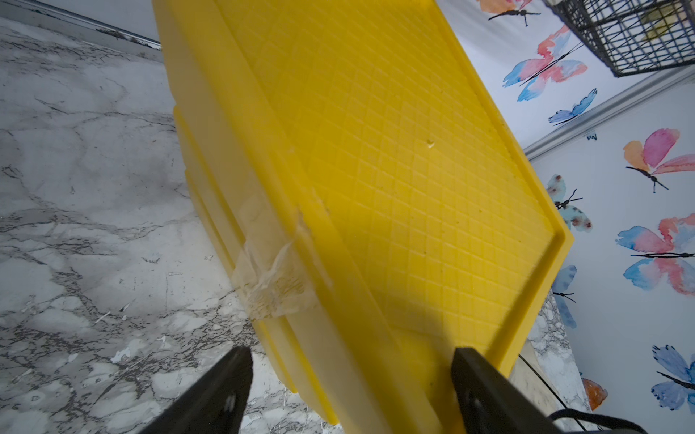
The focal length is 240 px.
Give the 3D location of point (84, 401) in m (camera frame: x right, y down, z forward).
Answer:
(-0.209, 0.132, 0.190)

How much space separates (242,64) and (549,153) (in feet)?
2.69

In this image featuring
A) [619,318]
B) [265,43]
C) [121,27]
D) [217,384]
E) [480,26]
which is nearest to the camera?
[217,384]

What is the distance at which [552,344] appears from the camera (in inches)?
20.15

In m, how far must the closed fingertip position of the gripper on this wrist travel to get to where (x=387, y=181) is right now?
0.07

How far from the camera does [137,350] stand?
0.697 feet

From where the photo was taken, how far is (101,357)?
201 mm

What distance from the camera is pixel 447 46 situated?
6.84 inches

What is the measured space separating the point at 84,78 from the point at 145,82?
0.05 meters

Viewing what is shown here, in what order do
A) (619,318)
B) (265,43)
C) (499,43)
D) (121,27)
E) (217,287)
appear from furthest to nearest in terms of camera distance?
(619,318) > (499,43) > (121,27) > (217,287) > (265,43)

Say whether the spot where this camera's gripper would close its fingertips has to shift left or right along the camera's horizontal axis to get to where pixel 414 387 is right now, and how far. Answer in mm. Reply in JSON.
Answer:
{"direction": "right", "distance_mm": 21}

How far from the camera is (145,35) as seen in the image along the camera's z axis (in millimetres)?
307

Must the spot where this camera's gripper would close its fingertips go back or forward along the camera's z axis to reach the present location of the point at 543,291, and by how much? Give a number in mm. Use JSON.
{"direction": "forward", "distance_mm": 43}

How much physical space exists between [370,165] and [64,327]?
0.28 meters

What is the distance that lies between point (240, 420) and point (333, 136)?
105mm

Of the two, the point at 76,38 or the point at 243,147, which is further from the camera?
the point at 76,38

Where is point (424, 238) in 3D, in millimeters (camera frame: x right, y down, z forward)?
(33, 7, 109)

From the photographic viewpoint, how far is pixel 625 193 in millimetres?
530

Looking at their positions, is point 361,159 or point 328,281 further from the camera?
point 361,159

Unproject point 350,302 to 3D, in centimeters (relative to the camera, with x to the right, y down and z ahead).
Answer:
(0.0, 2.5, 7.9)

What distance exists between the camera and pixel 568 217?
24.21 inches

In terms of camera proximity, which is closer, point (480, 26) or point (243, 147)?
point (243, 147)

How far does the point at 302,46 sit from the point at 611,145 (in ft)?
2.52

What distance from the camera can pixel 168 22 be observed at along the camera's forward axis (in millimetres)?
89

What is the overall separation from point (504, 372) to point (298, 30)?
0.17 m

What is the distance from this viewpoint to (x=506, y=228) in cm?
14.5

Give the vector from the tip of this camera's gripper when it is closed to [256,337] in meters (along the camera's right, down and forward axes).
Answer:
(-0.100, 0.064, 0.163)
